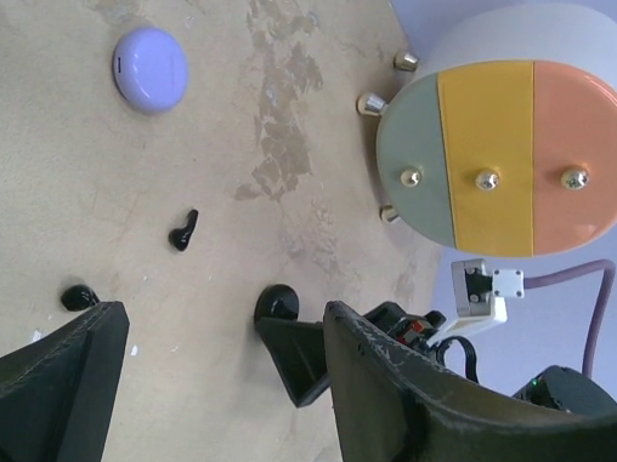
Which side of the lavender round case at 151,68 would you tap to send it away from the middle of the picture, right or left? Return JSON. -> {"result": "right"}
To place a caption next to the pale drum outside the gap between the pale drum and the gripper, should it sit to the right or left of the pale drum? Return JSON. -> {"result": "right"}
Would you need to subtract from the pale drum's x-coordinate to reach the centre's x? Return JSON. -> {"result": "yes"}
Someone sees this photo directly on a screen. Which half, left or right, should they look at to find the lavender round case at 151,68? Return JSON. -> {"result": "left"}
